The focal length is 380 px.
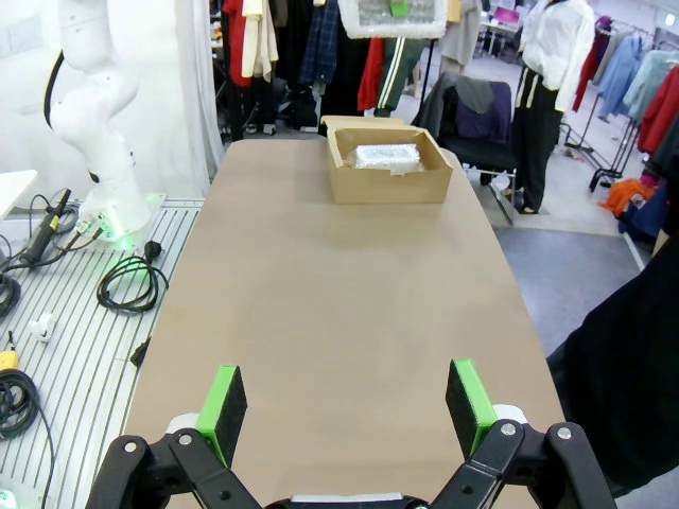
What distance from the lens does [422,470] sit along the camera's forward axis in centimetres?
40.8

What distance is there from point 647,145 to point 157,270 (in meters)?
2.926

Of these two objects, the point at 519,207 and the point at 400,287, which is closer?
the point at 400,287

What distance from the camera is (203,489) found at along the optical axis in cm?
7.5

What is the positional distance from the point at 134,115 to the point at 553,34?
6.995ft

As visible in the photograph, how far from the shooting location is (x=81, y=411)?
53.5cm

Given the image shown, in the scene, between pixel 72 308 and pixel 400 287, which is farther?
pixel 72 308

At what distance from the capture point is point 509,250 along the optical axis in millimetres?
2126

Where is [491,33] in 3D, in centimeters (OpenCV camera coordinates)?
(213.6, -325.6, 449.5)

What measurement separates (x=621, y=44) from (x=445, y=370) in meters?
3.345

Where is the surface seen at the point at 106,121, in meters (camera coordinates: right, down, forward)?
(-0.493, -0.300, 0.672)

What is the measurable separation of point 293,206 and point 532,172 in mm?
2081

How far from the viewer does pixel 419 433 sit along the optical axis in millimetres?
444

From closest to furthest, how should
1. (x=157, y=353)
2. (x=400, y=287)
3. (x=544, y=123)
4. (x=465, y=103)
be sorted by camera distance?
(x=157, y=353)
(x=400, y=287)
(x=544, y=123)
(x=465, y=103)

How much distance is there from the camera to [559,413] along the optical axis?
1.513ft

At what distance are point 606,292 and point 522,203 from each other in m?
0.853

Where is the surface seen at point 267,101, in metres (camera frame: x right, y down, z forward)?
(-0.580, -1.296, 2.867)

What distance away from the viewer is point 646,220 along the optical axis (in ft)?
6.702

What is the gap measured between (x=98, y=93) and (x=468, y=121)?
2.250 metres

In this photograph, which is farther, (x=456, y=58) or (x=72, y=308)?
(x=456, y=58)

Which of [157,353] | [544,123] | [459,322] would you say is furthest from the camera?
[544,123]

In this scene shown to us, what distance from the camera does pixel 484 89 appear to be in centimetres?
227.0

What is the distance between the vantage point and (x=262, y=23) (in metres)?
1.526
